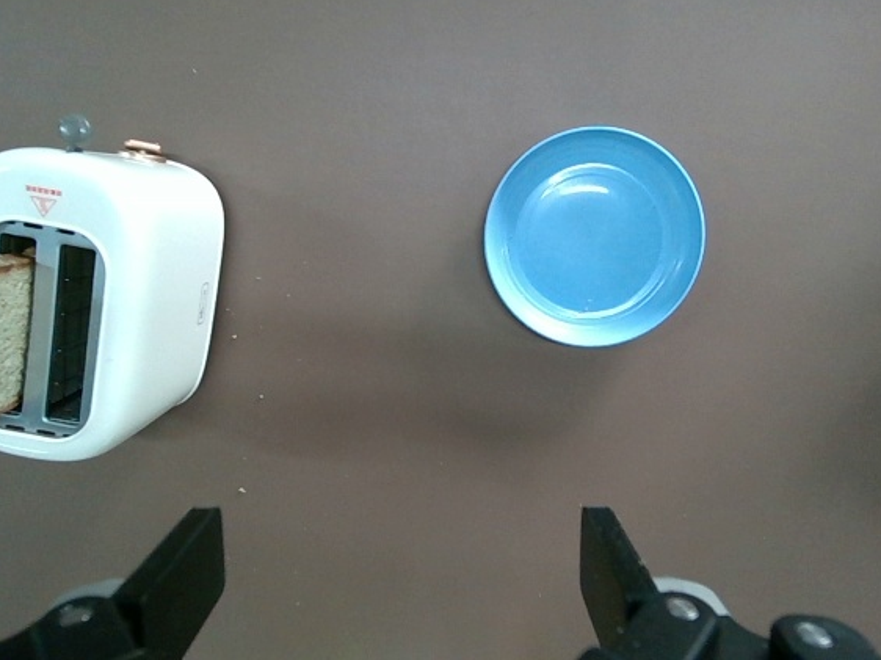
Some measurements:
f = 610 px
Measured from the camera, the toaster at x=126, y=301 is 16.5 inches away.
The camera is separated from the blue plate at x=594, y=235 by 22.1 inches.
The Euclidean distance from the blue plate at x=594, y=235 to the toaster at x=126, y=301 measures 15.4 inches.
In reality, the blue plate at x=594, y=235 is 7.7 inches wide.
